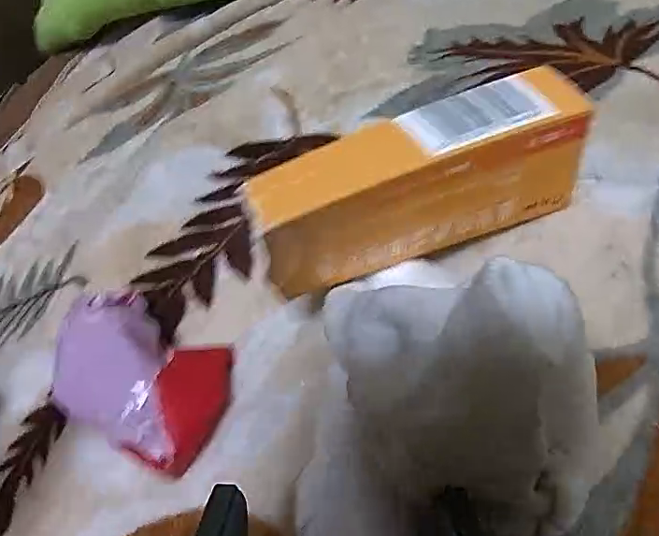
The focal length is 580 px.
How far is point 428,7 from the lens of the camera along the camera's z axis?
331 millimetres

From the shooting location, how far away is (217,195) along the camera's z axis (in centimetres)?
26.4

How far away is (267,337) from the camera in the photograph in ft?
0.673

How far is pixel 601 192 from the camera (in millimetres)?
181

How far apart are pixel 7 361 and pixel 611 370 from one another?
0.277 metres

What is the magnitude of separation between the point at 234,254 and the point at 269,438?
89 mm

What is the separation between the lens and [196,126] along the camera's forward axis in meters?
0.282

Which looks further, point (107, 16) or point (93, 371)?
point (107, 16)

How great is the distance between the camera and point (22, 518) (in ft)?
0.629

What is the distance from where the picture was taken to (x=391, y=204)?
154 mm

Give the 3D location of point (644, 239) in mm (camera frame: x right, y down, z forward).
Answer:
(100, -12, 163)

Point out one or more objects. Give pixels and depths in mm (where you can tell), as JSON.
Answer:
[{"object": "crumpled white tissue", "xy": [468, 390]}, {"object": "orange box", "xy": [422, 180], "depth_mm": 151}, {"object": "wrapper", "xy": [141, 385], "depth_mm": 181}]

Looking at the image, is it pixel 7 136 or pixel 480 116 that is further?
pixel 7 136

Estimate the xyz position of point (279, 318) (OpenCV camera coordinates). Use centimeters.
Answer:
(-1.8, 1.8, 20.8)

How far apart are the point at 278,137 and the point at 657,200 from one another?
0.582 ft

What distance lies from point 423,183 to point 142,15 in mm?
509

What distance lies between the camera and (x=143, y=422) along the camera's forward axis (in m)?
0.179

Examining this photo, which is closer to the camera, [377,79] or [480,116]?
[480,116]
